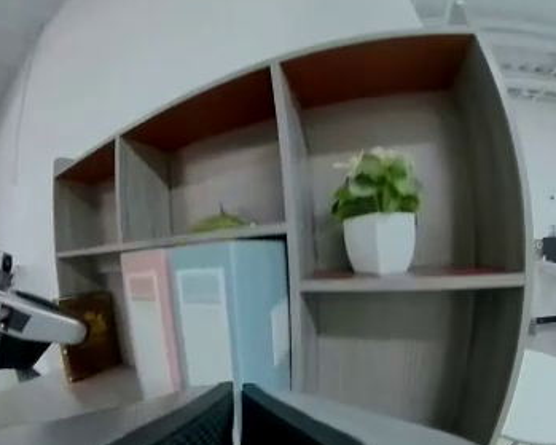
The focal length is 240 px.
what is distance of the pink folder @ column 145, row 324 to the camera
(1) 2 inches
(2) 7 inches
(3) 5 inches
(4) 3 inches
2

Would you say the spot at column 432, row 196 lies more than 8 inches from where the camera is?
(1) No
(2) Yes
2

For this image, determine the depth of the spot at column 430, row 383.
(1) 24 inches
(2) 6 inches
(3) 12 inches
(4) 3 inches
3

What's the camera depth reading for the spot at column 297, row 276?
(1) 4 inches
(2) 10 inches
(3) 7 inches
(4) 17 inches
2

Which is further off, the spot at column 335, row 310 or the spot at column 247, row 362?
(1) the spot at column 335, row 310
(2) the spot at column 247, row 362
1

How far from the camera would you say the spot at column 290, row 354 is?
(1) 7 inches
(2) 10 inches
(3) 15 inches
2

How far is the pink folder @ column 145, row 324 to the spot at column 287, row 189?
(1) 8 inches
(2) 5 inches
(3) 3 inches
1

